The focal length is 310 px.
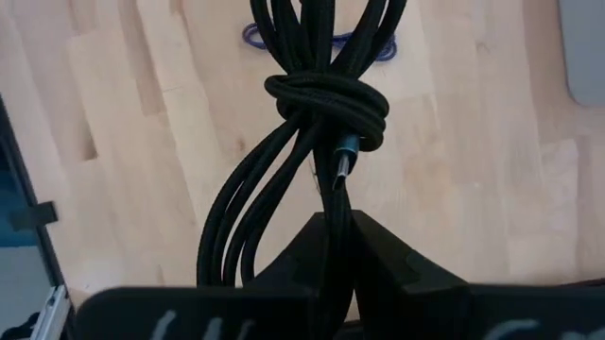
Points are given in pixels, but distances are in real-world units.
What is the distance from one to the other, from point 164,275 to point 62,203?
146 mm

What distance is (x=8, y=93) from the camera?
1.123 ft

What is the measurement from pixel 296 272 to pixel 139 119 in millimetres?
336

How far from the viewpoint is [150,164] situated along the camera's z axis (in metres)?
0.342

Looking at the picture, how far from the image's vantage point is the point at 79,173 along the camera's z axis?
0.350 metres

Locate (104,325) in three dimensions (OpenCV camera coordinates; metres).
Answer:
(-0.024, 0.019, 0.037)

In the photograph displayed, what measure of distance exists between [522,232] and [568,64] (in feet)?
0.565

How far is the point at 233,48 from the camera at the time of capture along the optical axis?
31.7cm

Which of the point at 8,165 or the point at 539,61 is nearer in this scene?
the point at 539,61

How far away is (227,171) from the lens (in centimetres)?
33.7

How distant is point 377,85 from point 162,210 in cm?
27.4

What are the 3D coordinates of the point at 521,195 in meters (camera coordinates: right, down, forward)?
(0.227, 0.024, 0.317)

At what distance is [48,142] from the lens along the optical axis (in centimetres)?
34.8

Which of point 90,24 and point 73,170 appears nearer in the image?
point 90,24

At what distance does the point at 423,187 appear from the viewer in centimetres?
32.4

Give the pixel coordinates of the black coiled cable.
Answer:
(321, 104)

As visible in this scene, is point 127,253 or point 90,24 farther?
point 127,253

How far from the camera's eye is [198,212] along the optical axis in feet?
1.136
